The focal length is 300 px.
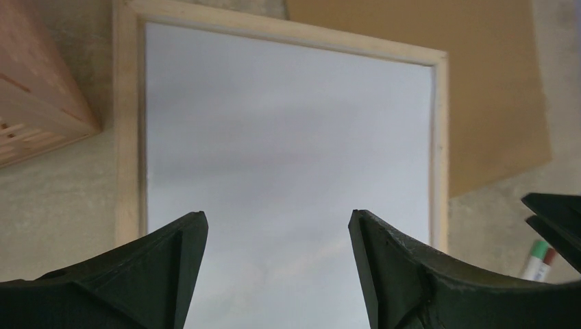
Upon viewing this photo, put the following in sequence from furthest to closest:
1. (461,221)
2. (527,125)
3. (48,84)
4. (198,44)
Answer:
(527,125)
(461,221)
(198,44)
(48,84)

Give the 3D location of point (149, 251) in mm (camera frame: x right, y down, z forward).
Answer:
(-46, 27, 92)

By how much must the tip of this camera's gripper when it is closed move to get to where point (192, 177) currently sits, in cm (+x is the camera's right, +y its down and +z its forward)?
(-8.1, -1.7, 10.6)

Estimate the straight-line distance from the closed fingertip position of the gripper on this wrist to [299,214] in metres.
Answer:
0.147

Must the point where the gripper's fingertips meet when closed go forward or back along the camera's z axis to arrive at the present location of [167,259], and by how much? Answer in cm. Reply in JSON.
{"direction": "back", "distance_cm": 4.4}

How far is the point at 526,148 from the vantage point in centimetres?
43.7

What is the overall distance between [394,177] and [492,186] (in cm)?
17.9

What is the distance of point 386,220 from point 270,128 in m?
0.168

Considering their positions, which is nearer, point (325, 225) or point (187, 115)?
point (187, 115)

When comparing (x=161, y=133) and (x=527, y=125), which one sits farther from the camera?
(x=527, y=125)

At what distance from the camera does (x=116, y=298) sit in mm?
75

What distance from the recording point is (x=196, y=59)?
256 millimetres

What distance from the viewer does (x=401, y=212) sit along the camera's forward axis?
341mm

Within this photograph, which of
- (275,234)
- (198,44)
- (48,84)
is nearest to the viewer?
(48,84)

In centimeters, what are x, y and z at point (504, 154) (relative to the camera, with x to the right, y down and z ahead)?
(30.0, -1.8, 41.7)

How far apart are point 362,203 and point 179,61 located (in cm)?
22.7

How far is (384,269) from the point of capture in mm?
108

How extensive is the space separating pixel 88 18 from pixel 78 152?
0.339 feet

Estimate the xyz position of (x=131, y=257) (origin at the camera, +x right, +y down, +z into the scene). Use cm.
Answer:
(-4.8, 2.7, 8.6)

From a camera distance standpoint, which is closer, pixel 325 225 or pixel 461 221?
pixel 325 225

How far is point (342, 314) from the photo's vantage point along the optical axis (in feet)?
1.025

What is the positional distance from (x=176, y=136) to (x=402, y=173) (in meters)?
0.246

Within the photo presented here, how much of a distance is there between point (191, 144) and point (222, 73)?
0.229 feet

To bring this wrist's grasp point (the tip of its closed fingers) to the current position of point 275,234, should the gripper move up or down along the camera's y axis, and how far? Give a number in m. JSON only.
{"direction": "down", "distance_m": 0.040}

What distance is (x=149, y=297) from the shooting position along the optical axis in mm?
92

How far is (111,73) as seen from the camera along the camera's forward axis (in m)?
0.231

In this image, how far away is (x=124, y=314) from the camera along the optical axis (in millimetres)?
78
